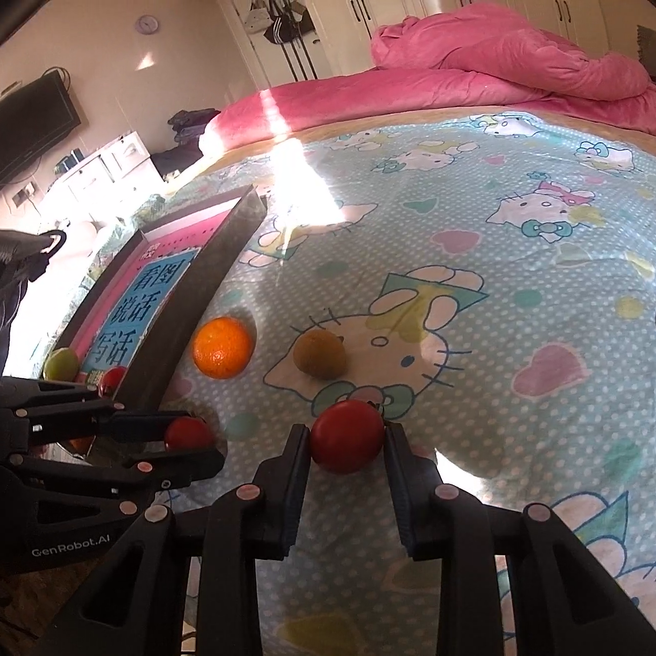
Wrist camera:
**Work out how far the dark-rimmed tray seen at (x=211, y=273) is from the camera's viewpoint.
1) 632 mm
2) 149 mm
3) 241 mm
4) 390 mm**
3

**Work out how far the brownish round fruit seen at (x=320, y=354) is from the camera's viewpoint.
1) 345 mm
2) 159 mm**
2

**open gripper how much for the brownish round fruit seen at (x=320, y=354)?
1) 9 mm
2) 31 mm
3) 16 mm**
2

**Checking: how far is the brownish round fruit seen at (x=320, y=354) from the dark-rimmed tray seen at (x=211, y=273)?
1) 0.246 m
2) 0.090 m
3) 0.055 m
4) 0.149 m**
4

